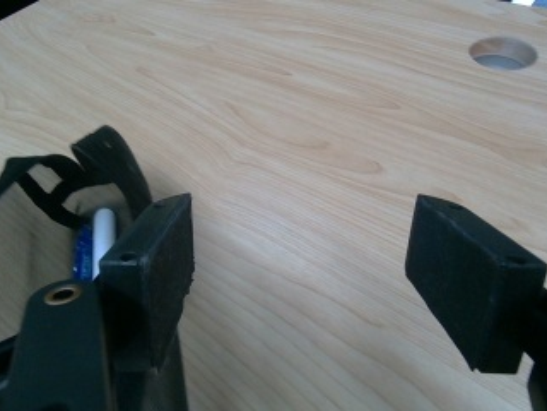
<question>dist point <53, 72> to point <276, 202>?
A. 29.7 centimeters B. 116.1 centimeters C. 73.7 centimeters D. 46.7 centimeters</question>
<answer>A.</answer>
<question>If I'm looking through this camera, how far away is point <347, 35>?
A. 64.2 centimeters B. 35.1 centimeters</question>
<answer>B.</answer>
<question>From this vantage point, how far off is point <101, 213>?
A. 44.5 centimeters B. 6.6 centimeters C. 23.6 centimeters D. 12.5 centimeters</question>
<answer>C.</answer>
